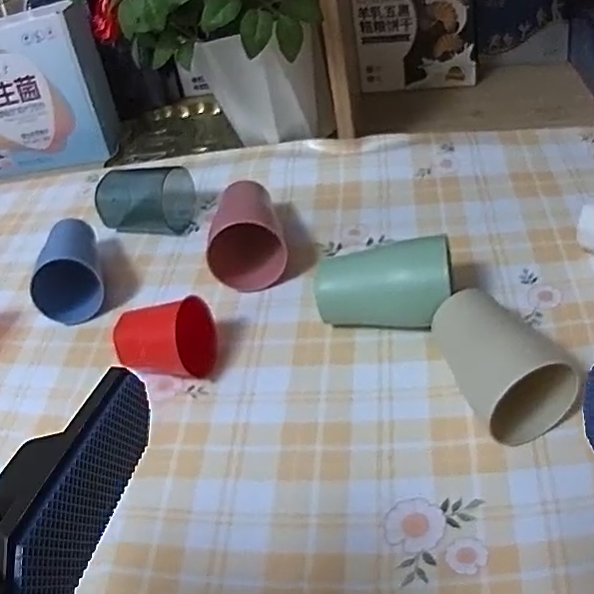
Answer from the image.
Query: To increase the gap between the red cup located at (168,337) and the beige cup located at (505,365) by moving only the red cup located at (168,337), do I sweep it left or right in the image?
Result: left
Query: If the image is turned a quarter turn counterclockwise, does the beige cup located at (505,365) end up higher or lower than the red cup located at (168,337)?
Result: higher
